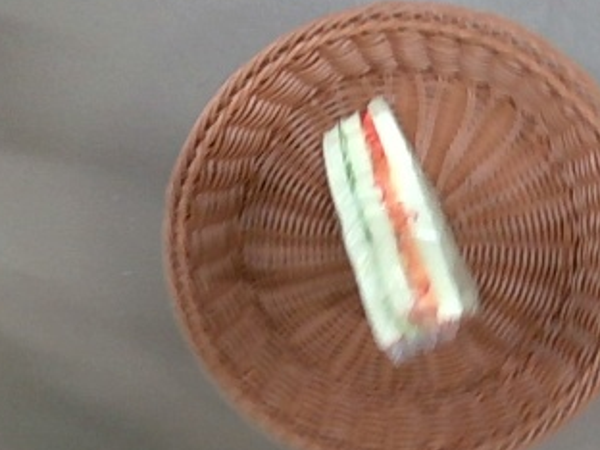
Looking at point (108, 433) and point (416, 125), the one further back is point (108, 433).
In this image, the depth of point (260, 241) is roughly 19.8 inches.
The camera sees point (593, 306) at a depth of 17.7 inches.
